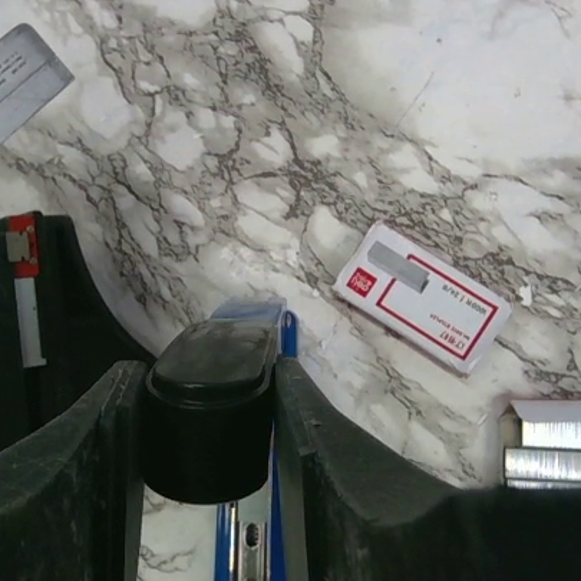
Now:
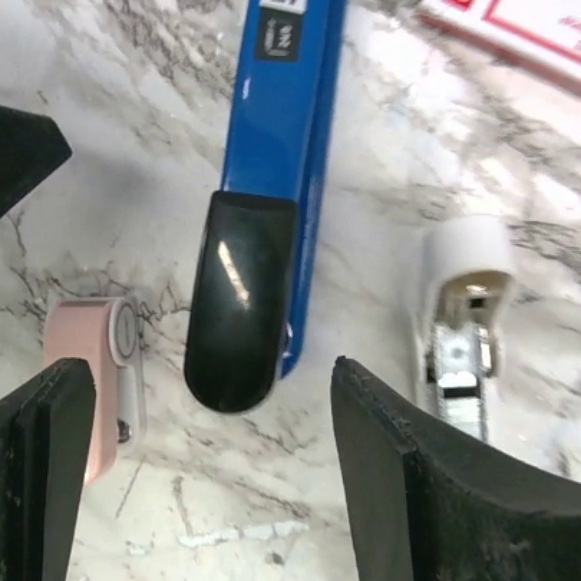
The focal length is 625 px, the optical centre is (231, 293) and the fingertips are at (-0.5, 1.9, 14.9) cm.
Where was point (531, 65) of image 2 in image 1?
[409, 341]
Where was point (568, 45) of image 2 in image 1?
[435, 333]
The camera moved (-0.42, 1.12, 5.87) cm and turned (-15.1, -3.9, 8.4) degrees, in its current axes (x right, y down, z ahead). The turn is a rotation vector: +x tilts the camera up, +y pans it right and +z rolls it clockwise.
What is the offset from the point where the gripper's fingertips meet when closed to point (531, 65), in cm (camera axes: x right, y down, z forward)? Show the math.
Match in image 1: (409, 341)
Lens distortion: small
With the camera's turn undone = (409, 341) rotated by (15.1, 3.9, -8.4) degrees = (453, 143)
Shift in x = 453 - 531 = -78 px
Pixels from centre = 453 - 231 = 222 px
Depth = (focal length * move right - pixels from centre * move ahead) / shift = (625 * (-0.42) - 222 * 5.87) / (-78) = (-262.5 - 1303.14) / (-78) = -1565.64 / (-78) = 20.1 cm
Right of the camera = (x - centre x) * depth / focal length = (531 - 231) * 20.1 / 625 = 9.6 cm
Down from the camera = (y - centre y) * depth / focal length = (65 - 293) * 20.1 / 625 = -7.3 cm
From the fingertips = (right, down, depth) - fingertips = (9.6, -7.3, 20.1) - (-0.5, 1.9, 14.9) = (10.1, -9.2, 5.2) cm
If I closed now, would that point be between the fingertips? no
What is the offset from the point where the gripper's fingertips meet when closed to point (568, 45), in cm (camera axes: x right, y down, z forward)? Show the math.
Match in image 1: (435, 333)
Lens distortion: small
With the camera's turn undone = (435, 333) rotated by (15.1, 3.9, -8.4) degrees = (480, 130)
Shift in x = 480 - 568 = -88 px
Pixels from centre = 480 - 231 = 249 px
Depth = (focal length * move right - pixels from centre * move ahead) / shift = (625 * (-0.42) - 249 * 5.87) / (-88) = (-262.5 - 1461.63) / (-88) = -1724.13 / (-88) = 19.6 cm
Right of the camera ≈ 10.8 cm
Down from the camera ≈ -7.8 cm
From the fingertips = (right, down, depth) - fingertips = (10.8, -7.8, 19.6) - (-0.5, 1.9, 14.9) = (11.3, -9.7, 4.7) cm
If I closed now, would that point be between the fingertips? no
